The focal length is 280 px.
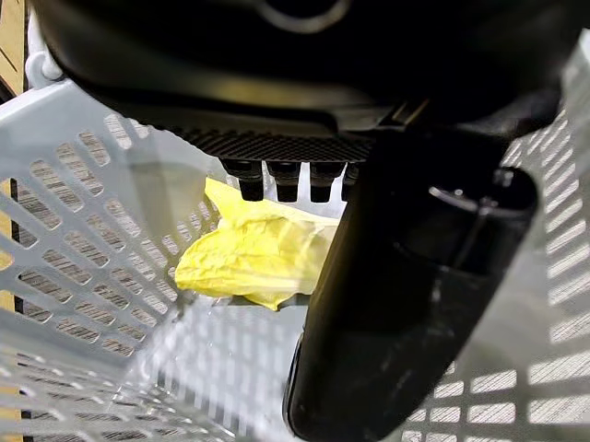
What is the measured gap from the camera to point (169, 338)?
254 millimetres

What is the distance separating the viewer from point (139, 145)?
19.5 centimetres

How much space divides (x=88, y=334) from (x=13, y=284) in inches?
2.51

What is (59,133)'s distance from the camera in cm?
15.3

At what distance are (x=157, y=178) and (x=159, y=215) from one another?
31mm

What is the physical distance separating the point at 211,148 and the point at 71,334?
198 millimetres

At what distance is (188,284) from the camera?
0.240 metres

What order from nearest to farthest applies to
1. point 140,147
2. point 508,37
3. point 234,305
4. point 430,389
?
point 508,37
point 430,389
point 140,147
point 234,305

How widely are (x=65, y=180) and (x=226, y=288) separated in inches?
5.10

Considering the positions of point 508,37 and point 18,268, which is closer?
point 508,37

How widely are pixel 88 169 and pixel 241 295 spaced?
0.459ft

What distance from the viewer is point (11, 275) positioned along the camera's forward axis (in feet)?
0.497

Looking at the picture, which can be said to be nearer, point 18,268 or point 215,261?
point 18,268

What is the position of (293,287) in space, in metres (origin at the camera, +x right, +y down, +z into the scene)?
(-0.013, 0.046, 0.233)

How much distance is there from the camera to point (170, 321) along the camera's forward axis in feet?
0.850

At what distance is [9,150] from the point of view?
13.7cm

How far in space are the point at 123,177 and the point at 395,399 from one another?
0.209 m

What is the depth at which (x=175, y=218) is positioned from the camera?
0.777 ft

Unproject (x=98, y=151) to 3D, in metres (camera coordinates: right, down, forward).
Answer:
(-0.130, -0.050, 0.173)

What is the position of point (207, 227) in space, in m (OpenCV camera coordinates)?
(-0.098, -0.004, 0.271)

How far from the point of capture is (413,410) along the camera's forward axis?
0.066m

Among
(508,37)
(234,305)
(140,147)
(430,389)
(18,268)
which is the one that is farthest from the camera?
(234,305)

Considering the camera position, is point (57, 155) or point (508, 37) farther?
point (57, 155)
